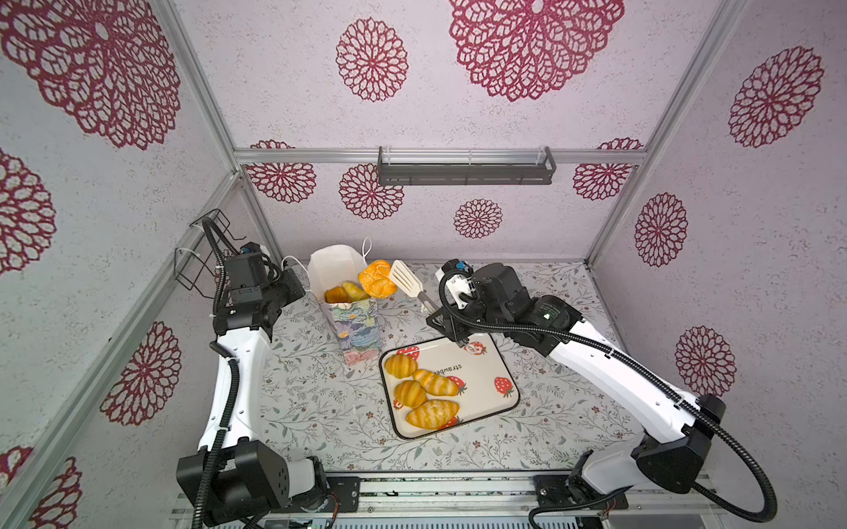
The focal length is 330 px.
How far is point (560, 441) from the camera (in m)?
0.836
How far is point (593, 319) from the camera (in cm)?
107.6
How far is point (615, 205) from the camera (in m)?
1.083
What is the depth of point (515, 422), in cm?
87.0
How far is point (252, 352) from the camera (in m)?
0.489
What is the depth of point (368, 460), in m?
0.811
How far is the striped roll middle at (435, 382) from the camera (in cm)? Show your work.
Real span ~ 13.5 cm
Endpoints: (412, 374), (458, 391)
Span in pixels = sqrt((458 - 412)**2 + (391 - 374)**2) = 49 px
Depth = focal length * real span / span in pixels = 330 * 13.5 / 49 = 90.9 cm
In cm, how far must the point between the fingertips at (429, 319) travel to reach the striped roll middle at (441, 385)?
27.9
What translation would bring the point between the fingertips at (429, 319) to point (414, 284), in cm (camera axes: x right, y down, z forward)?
-3.3, -7.5, -0.3
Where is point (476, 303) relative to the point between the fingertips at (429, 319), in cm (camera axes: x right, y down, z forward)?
8.4, -3.7, -9.1
